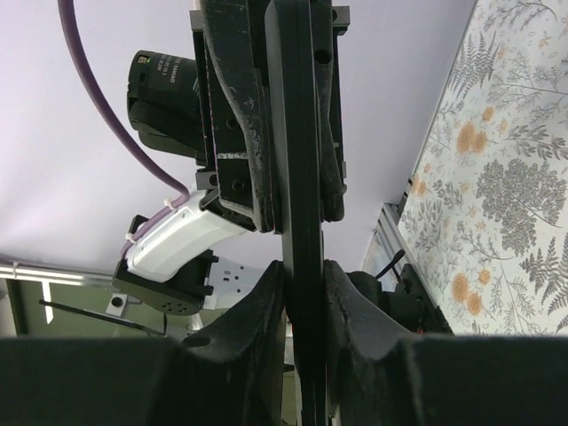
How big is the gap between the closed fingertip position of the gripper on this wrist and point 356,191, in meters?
0.716

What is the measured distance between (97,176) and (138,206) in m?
0.100

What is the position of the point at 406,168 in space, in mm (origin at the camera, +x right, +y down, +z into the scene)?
(265, -97, 816)

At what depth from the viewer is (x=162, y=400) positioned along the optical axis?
31 mm

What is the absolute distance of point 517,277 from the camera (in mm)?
403

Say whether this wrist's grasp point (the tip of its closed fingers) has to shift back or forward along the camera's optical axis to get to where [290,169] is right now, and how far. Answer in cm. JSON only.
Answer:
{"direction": "back", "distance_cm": 3.6}

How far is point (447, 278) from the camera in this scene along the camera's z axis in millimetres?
545

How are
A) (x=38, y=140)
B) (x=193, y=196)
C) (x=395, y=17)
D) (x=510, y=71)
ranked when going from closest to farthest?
(x=193, y=196) → (x=510, y=71) → (x=395, y=17) → (x=38, y=140)

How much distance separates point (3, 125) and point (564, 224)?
0.931 metres

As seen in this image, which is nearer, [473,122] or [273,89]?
[273,89]

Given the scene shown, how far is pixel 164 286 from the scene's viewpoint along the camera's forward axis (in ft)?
1.575

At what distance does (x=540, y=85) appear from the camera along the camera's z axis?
0.411 meters

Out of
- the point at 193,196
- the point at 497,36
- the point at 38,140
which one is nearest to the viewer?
the point at 193,196

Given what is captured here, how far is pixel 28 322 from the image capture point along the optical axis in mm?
3077

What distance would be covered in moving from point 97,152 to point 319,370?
31.35 inches

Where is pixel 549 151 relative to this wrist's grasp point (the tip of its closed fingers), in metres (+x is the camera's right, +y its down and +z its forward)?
(0.271, -0.085, 0.236)

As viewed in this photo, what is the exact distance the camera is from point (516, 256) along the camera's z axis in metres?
0.412

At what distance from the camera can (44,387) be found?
3.2 centimetres

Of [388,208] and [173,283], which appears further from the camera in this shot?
[388,208]

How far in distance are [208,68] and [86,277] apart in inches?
34.45

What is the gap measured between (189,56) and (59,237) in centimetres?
51.5

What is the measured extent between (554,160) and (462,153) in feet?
0.600

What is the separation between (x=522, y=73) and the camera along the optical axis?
0.447 metres

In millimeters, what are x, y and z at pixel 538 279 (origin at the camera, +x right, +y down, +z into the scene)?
(261, 68, 374)

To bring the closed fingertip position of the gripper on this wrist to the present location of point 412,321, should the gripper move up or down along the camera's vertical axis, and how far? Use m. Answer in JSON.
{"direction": "down", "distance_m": 0.147}

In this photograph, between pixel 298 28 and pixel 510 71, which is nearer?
pixel 298 28

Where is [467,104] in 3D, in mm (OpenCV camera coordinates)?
(278, -165, 564)
